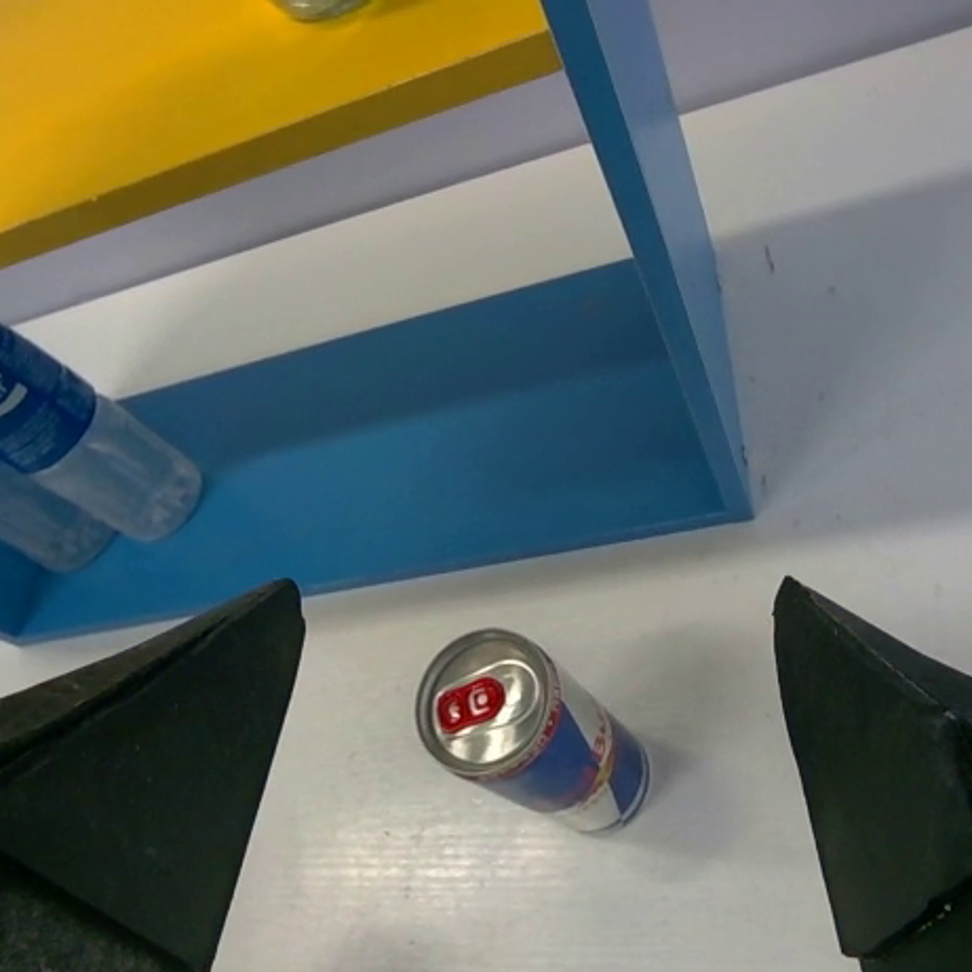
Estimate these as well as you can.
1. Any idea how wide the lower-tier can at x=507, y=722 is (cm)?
4.7 centimetres
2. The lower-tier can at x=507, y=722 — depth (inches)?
10.9 inches
